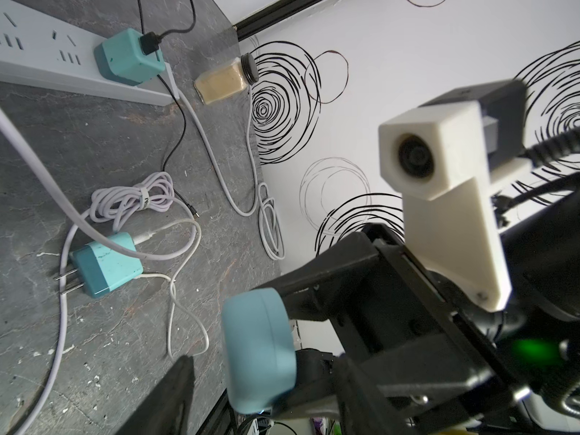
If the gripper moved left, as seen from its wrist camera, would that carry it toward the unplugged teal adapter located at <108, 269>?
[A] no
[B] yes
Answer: [B]
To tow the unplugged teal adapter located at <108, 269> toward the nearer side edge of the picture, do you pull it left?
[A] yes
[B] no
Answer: [A]
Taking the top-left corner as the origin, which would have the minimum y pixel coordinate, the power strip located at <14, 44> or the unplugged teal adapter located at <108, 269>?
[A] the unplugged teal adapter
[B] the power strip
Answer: [B]
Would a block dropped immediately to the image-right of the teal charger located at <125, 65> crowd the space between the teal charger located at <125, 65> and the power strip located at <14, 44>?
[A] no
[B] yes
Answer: [A]
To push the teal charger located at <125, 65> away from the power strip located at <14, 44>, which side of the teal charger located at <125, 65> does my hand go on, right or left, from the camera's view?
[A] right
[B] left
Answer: [B]
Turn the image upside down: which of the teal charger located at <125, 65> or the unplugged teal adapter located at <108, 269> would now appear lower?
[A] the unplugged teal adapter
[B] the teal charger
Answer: [B]
